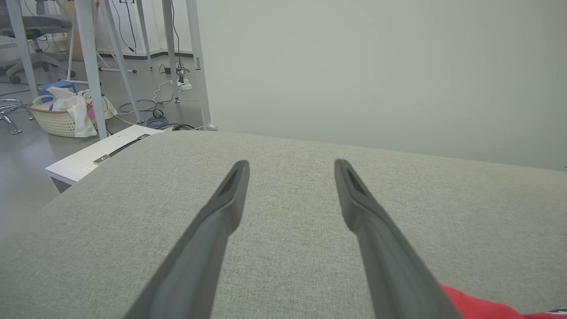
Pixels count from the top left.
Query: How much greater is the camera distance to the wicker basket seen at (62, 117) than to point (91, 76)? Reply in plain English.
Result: The camera's distance to the wicker basket seen at (62, 117) is greater than its distance to point (91, 76) by 181 millimetres.
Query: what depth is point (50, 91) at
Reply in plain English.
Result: The distance between the camera and point (50, 91) comes out to 1093 millimetres.
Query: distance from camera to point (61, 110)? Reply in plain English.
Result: Point (61, 110) appears at a camera distance of 1019 millimetres.
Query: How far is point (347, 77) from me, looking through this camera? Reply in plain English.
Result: The z-distance from the camera to point (347, 77) is 573 millimetres.
